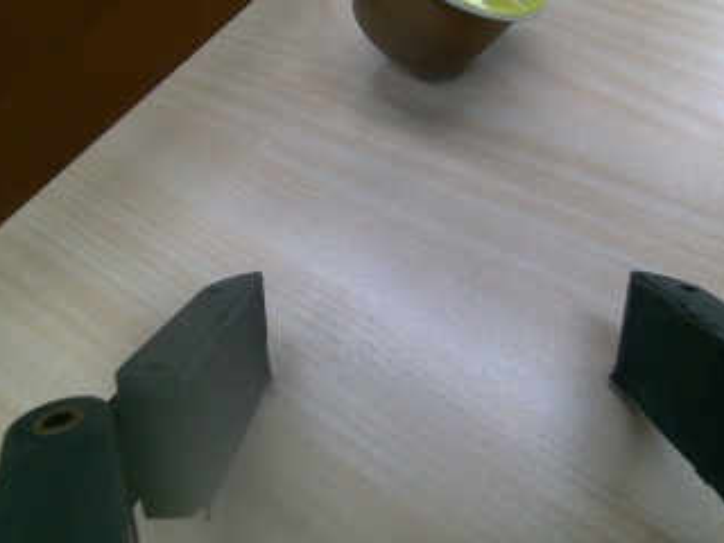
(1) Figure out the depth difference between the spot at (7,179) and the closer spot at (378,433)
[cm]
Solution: 3.2 centimetres
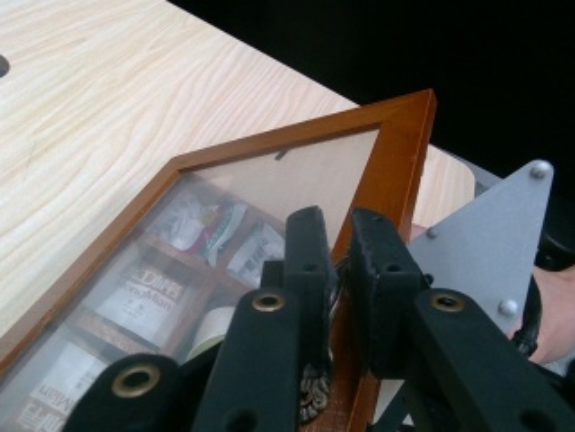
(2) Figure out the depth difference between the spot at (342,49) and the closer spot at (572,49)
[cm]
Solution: 12.5 centimetres
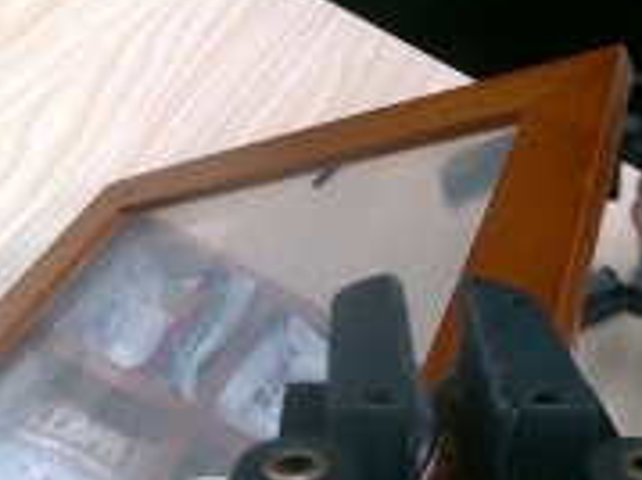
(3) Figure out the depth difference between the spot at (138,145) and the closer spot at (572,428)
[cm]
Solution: 32.6 centimetres
